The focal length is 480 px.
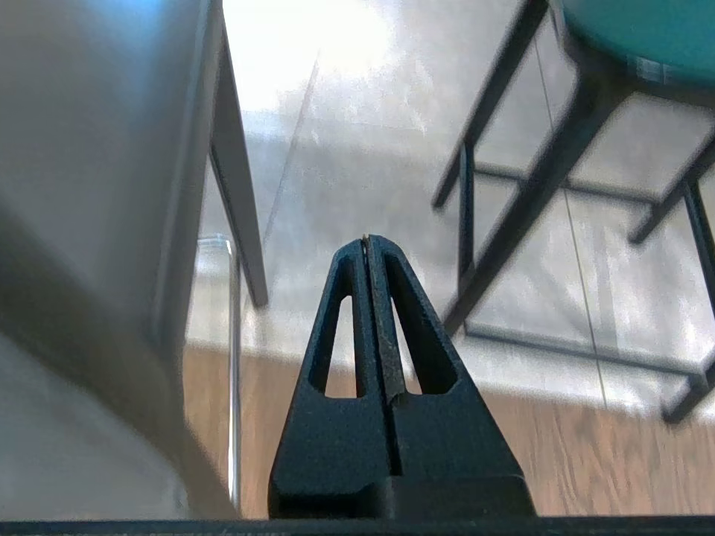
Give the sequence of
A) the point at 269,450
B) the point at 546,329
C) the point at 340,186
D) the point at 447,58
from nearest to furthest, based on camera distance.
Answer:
1. the point at 269,450
2. the point at 546,329
3. the point at 340,186
4. the point at 447,58

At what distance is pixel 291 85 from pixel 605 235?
2.722 ft

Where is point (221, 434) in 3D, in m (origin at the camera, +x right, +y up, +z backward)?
(-0.209, -0.255, -0.722)

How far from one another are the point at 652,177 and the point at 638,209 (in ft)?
0.40

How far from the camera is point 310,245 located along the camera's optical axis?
94.3 centimetres

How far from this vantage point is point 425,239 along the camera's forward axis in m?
0.97

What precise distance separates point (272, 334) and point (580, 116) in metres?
0.57

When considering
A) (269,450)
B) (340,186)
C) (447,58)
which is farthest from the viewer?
(447,58)

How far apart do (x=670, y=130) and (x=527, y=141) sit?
0.38 m

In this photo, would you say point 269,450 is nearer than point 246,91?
Yes

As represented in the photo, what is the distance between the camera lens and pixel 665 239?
3.342 ft

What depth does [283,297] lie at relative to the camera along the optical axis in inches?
34.21

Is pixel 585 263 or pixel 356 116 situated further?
pixel 356 116

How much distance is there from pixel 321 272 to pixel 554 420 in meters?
0.47

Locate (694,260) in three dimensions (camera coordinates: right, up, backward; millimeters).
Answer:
(671, 15, -991)

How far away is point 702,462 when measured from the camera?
0.75 metres

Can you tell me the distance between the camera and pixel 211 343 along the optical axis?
31.71 inches

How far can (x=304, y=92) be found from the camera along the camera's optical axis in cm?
123.1

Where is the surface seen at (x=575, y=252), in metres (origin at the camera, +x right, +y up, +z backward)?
(0.434, 0.031, -0.983)

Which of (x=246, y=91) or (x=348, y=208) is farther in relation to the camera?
(x=246, y=91)

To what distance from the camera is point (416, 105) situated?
1.23 metres

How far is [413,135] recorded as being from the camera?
45.79 inches

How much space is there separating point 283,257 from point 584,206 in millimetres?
658
